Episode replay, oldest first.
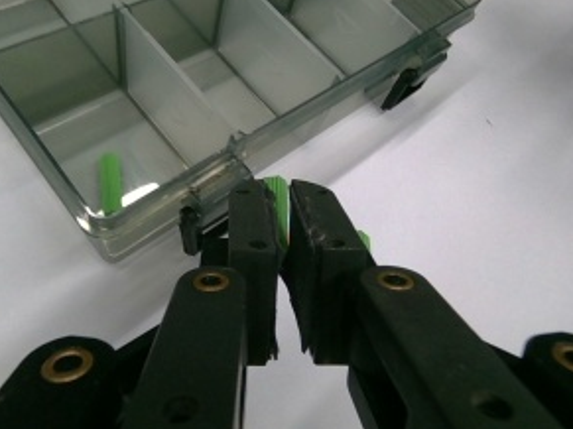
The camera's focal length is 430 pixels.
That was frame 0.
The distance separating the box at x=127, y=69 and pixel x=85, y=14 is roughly 3cm.
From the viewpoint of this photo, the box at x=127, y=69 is 16cm away.
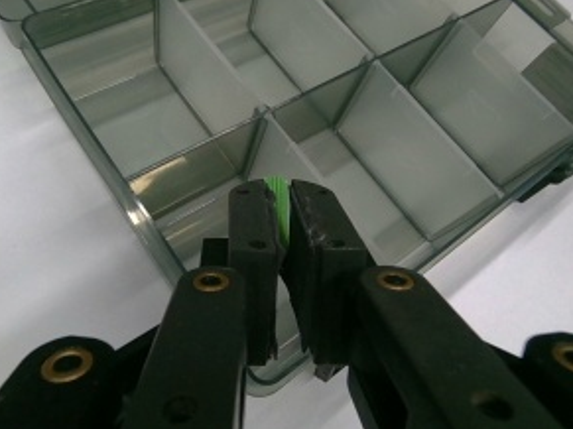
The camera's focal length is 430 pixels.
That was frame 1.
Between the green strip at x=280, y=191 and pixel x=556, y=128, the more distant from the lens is pixel x=556, y=128.
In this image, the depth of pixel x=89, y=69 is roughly 17cm.
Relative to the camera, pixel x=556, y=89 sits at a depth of 20cm.
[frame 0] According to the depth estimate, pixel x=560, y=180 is 23cm from the camera.
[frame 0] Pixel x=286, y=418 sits 14cm from the camera.
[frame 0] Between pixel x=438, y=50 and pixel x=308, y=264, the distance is 14cm.
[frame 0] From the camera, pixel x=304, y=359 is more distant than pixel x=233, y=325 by 9cm.
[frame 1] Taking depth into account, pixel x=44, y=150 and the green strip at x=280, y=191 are 10cm apart.
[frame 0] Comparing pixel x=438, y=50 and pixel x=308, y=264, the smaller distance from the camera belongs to pixel x=308, y=264.
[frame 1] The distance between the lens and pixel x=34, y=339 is 13cm.
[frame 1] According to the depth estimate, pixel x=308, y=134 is 18cm from the camera.
